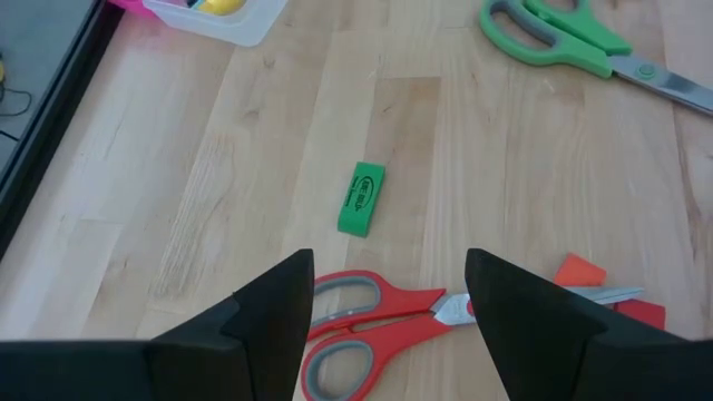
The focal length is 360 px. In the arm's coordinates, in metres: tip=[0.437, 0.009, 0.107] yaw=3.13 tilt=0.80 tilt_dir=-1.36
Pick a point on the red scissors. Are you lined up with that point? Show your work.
Red scissors: pixel (423, 318)
Spot straight below the gripper: (418, 311)
Offset right in the image ≈ 0.003 m
Offset up in the image ≈ -0.004 m
Image right, in the arm's axes = (cos(yaw), sin(yaw)) = (cos(3.13), sin(3.13)) = (-1.000, 0.012)
Image up, in the arm's axes = (-sin(yaw), cos(yaw)) = (-0.012, -1.000)
Move = offset right × image right + offset up × image up = 0.003 × (-1.000, 0.012) + (-0.004) × (-0.012, -1.000) = (-0.003, 0.004) m
New position = tip + move = (0.437, 0.009) + (-0.003, 0.004) = (0.434, 0.013) m
Distance to move = √((-0.003)² + 0.004²) = 0.005 m
Lined up (within 0.02 m)? 0.005 < 0.02, so yes
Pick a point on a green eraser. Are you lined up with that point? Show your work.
Green eraser: pixel (362, 199)
Spot straight below the gripper: (418, 311)
Offset right in the image ≈ -0.032 m
Offset up in the image ≈ 0.071 m
Image right, in the arm's axes = (cos(yaw), sin(yaw)) = (cos(3.13), sin(3.13)) = (-1.000, 0.012)
Image up, in the arm's axes = (-sin(yaw), cos(yaw)) = (-0.012, -1.000)
Move = offset right × image right + offset up × image up = -0.032 × (-1.000, 0.012) + 0.071 × (-0.012, -1.000) = (0.031, -0.071) m
New position = tip + move = (0.437, 0.009) + (0.031, -0.071) = (0.468, -0.062) m
Distance to move = √(0.031² + (-0.071)²) = 0.077 m
Lined up (within 0.02 m)? 0.077 ≥ 0.02, so no
